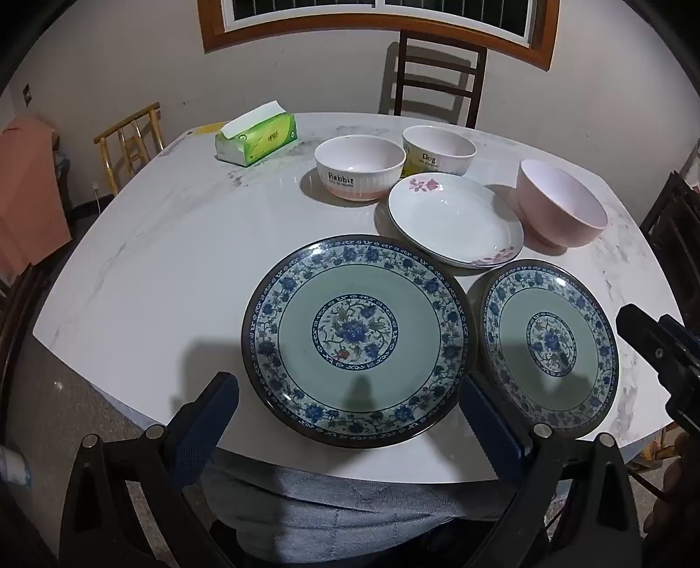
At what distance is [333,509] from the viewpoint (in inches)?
7.19

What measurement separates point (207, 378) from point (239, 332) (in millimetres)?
53

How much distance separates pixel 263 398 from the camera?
179mm

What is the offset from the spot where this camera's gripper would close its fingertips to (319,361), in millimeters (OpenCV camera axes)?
(-23, 18, 83)

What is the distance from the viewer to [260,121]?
1.267 ft

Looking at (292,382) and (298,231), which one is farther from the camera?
(298,231)

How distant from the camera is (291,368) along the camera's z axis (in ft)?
0.68

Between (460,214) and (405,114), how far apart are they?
0.96 m

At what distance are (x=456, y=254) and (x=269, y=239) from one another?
0.21 m

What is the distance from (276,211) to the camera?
1.080ft

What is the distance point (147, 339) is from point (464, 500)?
0.35 m

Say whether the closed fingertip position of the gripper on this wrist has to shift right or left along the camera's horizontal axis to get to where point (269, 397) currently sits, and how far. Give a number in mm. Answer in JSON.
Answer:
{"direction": "left", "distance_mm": 58}

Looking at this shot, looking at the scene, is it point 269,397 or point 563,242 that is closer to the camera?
point 269,397

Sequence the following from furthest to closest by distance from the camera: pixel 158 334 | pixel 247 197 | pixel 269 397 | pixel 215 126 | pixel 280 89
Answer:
pixel 280 89, pixel 215 126, pixel 247 197, pixel 158 334, pixel 269 397

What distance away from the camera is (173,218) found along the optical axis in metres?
0.34

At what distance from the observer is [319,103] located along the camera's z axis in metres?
0.96

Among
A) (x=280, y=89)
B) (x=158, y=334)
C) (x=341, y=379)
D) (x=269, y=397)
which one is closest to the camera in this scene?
(x=269, y=397)

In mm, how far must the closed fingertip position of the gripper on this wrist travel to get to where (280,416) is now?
80

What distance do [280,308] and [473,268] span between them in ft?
0.62

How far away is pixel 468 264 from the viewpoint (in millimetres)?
240

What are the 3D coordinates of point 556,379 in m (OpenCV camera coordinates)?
(0.199, 0.079, 0.193)

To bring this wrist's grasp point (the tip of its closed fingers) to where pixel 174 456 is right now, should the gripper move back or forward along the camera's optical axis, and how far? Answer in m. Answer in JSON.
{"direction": "back", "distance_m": 0.077}

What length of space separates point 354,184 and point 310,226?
71 millimetres

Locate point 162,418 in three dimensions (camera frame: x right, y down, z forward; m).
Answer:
(-0.170, 0.111, 0.183)

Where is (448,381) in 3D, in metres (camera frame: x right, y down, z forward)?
(0.077, 0.065, 0.191)

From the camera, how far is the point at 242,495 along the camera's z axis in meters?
0.19
